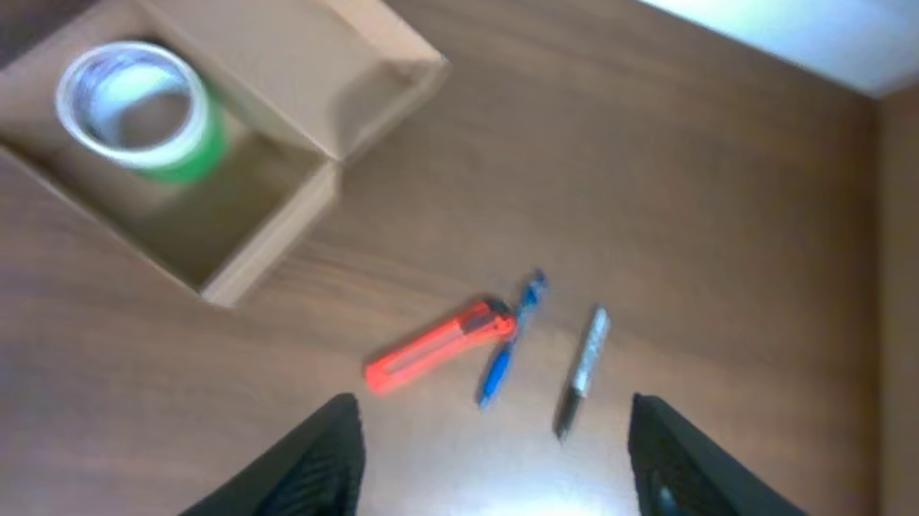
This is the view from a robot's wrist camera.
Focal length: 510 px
[request] In the camera's picture, would you move the gripper up or down to point at the box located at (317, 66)? Reply in plain English.
[reply] In the picture, up.
[request] What's the left-right separation from the fingertips to the box? No need to be exact. Reply in plain English.
[reply] Should be 0.15 m to the left.
[request] Distance the end effector must still advance to draw even with the red plastic utility knife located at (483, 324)? No need to be exact. Reply in plain English.
[reply] Approximately 0.34 m.
[request] Must the end effector translate rightward to align with the red plastic utility knife?
[reply] nope
[request] how far in front of the tool tip is the box, along the approach
No need to be exact. Reply in plain English.
[reply] 0.36 m from the fingertips.
